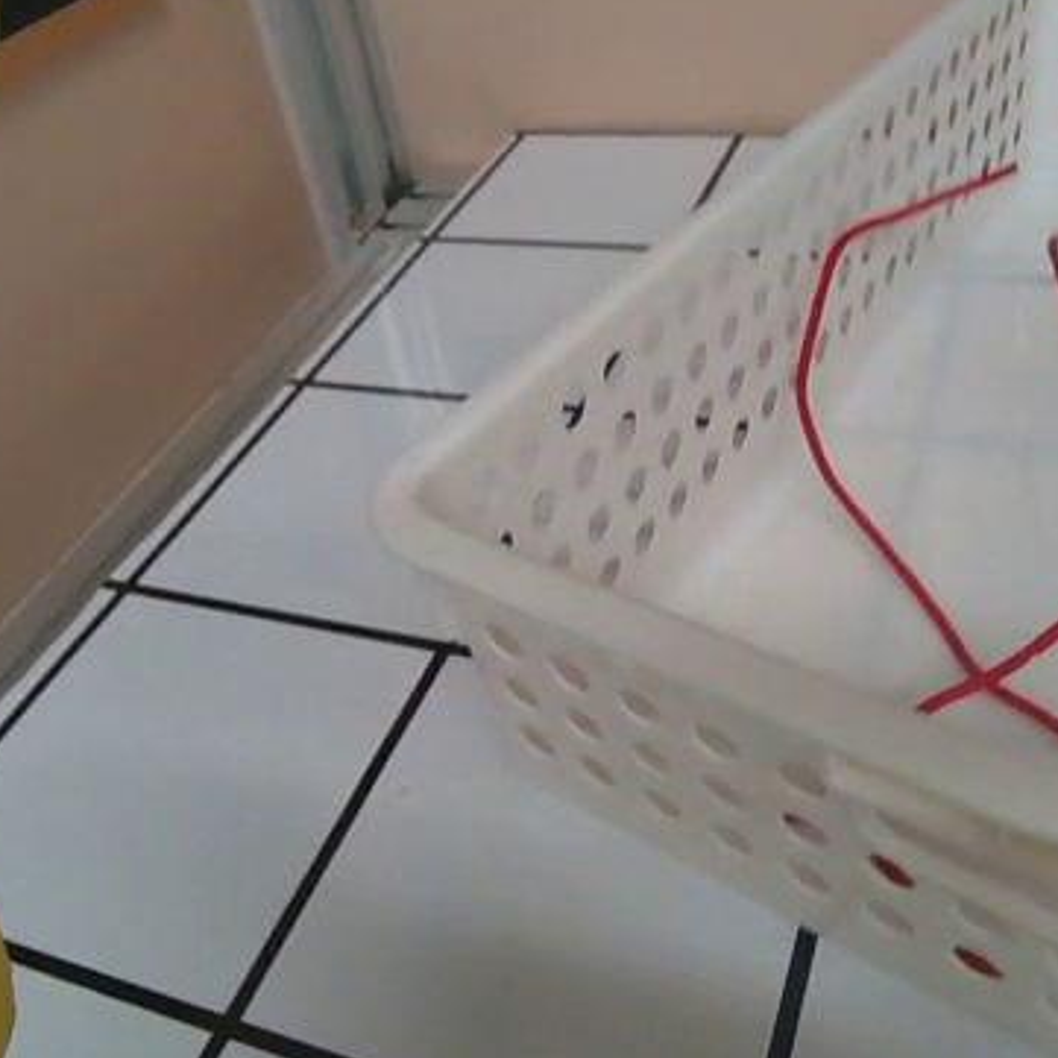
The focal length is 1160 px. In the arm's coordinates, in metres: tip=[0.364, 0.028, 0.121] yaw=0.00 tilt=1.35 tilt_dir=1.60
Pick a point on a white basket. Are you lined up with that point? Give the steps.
White basket: at (704, 660)
Spot straight below the gripper: below the picture
Gap right in the picture ≈ 0.014 m
Gap up in the picture ≈ 0.063 m
Picture right, in the arm's axes = (cos(yaw), sin(yaw)) = (cos(0.00), sin(0.00)) = (1.000, 0.000)
Picture up, in the arm's axes = (-sin(yaw), cos(yaw)) = (0.000, 1.000)
Move = gap right × picture right + gap up × picture up = 0.014 × (1.000, 0.000) + 0.063 × (0.000, 1.000) = (0.014, 0.063) m
Target = tip + move = (0.364, 0.028) + (0.014, 0.063) = (0.378, 0.091) m
Length of the move = √(0.014² + 0.063²) = 0.065 m
Lined up (within 0.02 m)? 0.065 ≥ 0.02, so no
